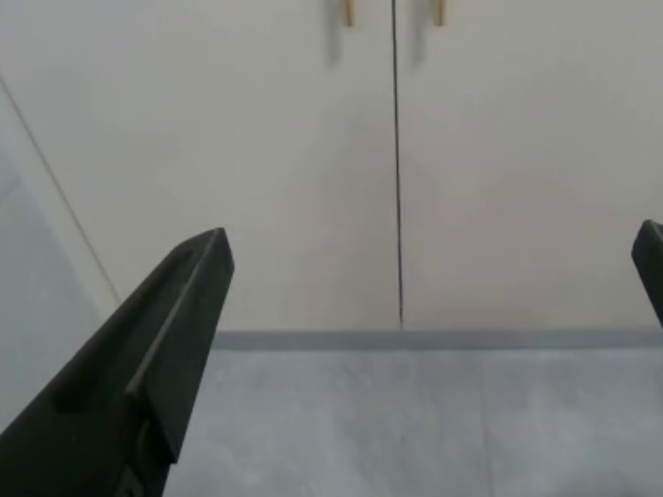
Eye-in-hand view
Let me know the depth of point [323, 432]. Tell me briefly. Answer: It's about 76.7 centimetres away.
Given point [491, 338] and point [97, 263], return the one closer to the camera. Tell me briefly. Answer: Point [97, 263], I think.
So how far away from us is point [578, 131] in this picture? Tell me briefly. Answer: Around 53.2 centimetres.
